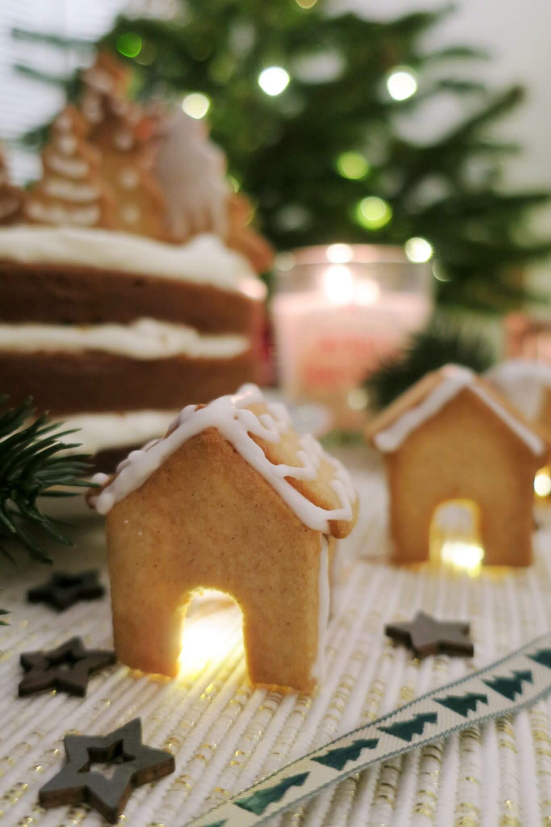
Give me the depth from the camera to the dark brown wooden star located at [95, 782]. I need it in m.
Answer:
0.193 m.
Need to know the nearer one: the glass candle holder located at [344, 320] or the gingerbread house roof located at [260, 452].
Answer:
The gingerbread house roof.
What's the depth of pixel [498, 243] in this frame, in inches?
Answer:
22.8 in.
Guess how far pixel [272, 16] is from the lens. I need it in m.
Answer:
0.501 m.
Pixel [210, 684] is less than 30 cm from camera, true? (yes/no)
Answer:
Yes.
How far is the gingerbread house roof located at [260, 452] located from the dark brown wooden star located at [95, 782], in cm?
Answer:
7.9 cm.
